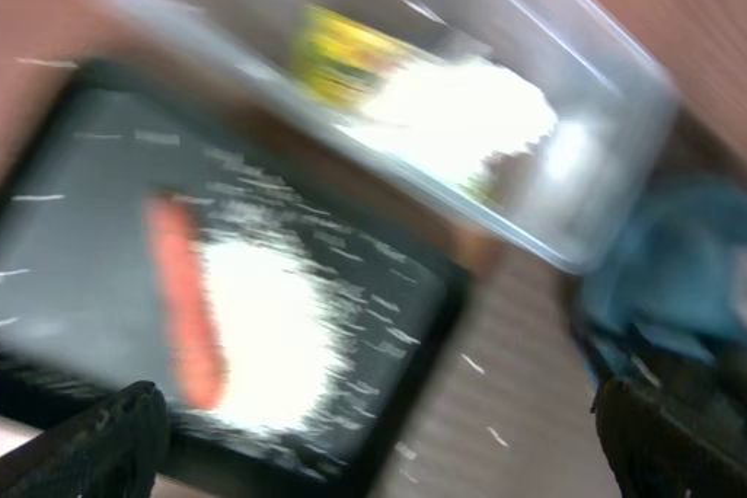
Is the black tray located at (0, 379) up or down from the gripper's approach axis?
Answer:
Shift down.
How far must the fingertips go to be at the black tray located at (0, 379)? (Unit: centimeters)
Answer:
Around 27.0 cm, I'd say.
